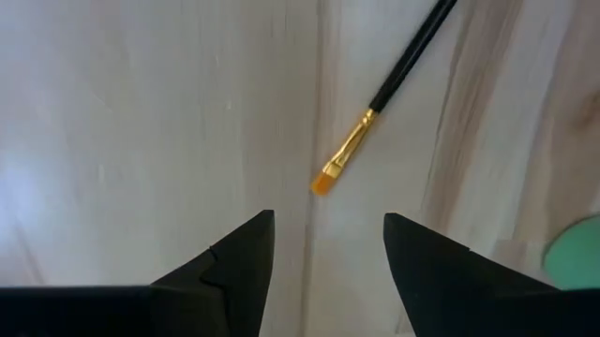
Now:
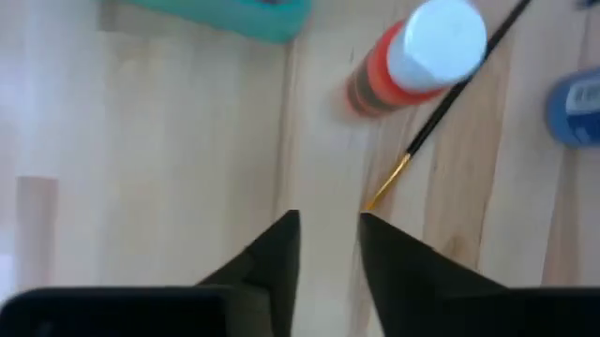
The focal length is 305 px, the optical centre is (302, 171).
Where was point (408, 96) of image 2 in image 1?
out of view
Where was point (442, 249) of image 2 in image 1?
[566, 115]
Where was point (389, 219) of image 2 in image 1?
[495, 73]
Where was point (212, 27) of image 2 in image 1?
out of view
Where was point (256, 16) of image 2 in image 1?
out of view
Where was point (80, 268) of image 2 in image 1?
[48, 178]
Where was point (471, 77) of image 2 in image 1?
out of view
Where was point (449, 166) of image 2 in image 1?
out of view
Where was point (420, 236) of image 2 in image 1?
[537, 97]
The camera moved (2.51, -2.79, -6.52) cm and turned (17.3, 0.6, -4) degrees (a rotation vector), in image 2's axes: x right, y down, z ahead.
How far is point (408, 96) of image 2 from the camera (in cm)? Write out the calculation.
Match in image 1: out of view, so can't triangulate
Estimated depth: about 12.1 cm
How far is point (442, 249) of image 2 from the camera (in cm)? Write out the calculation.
Match in image 1: (566, 115)
Lens distortion: small
Corrected for the turn = (566, 115) rotated by (-17.3, -0.6, 4) degrees = (560, 226)
Shift in x = 560 - 442 = 118 px
Pixels from centre = 560 - 302 = 258 px
Depth = (focal length * move right - pixels from centre * move ahead) / shift = (305 * 2.51 - 258 * (-6.52)) / 118 = (765.55 - (-1682.16)) / 118 = 2447.71 / 118 = 20.7 cm
